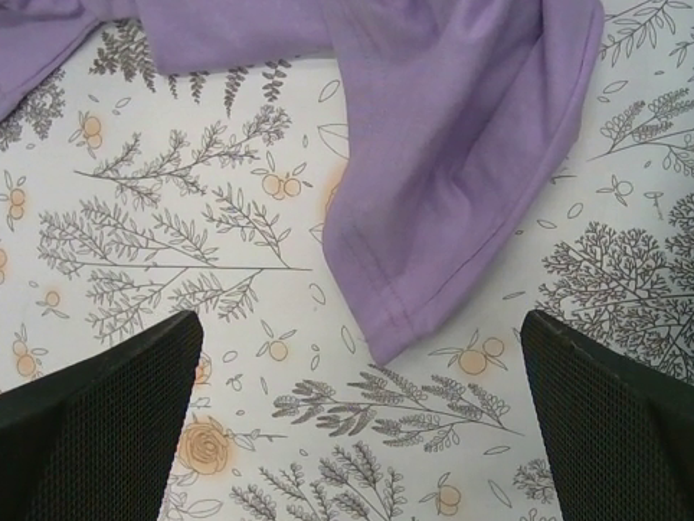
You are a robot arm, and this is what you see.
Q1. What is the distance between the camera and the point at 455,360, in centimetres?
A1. 24.0

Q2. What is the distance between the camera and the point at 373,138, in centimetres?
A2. 22.5

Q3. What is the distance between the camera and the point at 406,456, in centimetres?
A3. 24.9

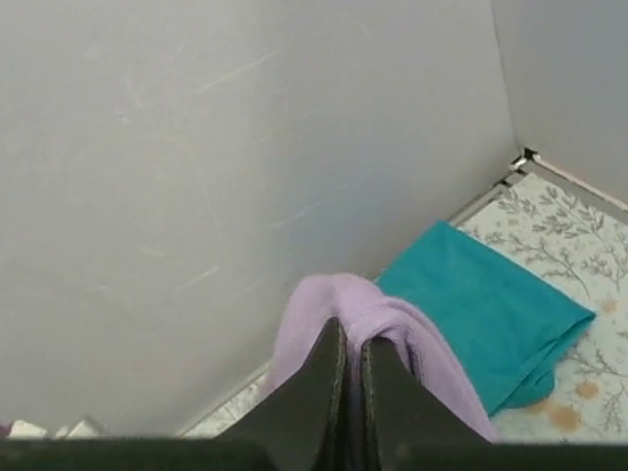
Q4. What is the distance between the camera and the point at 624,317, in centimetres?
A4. 64.8

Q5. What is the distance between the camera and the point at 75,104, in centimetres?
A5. 55.9

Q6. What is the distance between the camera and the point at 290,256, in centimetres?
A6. 77.0

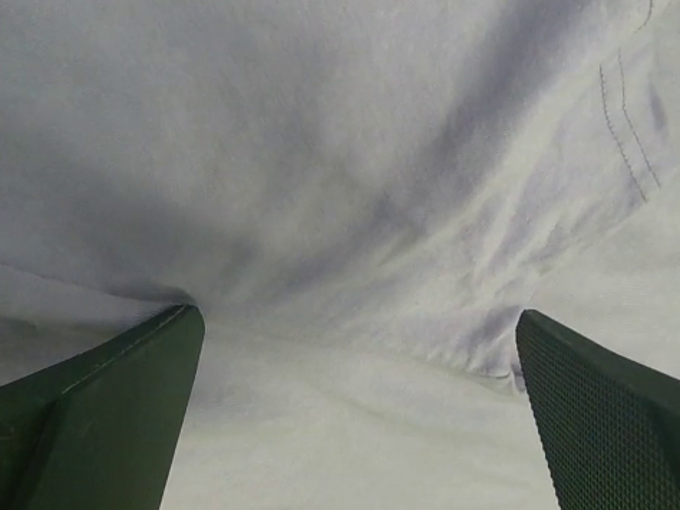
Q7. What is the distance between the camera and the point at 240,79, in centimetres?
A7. 12.5

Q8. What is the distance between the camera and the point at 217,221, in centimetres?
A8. 14.3

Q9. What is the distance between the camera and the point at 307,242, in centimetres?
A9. 15.6

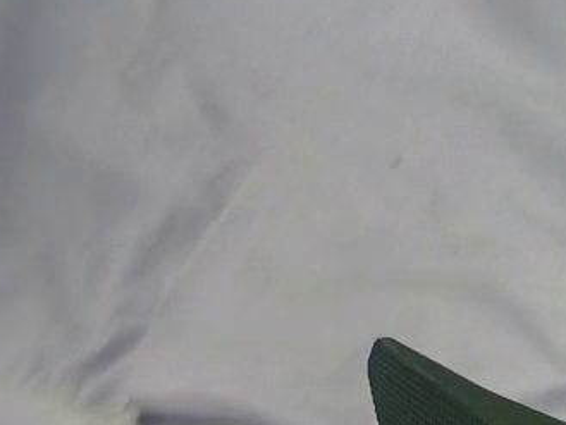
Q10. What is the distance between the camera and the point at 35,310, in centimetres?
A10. 22.0

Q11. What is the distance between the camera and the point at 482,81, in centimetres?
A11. 28.3

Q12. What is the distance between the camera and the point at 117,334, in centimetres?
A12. 23.9

